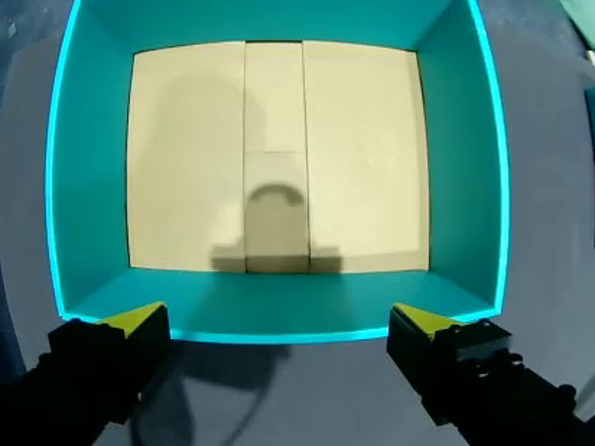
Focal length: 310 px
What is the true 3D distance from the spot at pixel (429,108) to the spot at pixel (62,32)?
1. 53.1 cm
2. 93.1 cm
1
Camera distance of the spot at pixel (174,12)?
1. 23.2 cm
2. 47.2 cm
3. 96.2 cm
1
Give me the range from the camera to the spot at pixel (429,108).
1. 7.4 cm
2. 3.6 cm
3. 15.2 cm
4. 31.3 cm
4
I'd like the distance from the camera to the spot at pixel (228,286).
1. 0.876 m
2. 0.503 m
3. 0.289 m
3
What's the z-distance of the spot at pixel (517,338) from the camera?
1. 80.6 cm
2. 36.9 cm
2
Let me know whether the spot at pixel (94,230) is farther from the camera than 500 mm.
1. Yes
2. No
2
